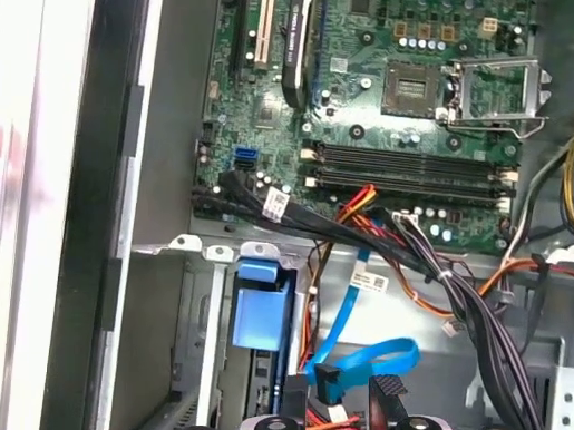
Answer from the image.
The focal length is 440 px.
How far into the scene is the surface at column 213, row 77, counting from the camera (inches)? Somewhere near 14.0 in.
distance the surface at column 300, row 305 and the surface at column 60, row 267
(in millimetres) That's roughly 106 mm.
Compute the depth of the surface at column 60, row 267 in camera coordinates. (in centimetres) Depth: 19.2 cm.
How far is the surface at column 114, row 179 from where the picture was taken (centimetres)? Maybe 19.4 cm.
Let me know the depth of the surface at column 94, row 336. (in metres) Around 0.191 m.
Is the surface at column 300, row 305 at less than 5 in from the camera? no
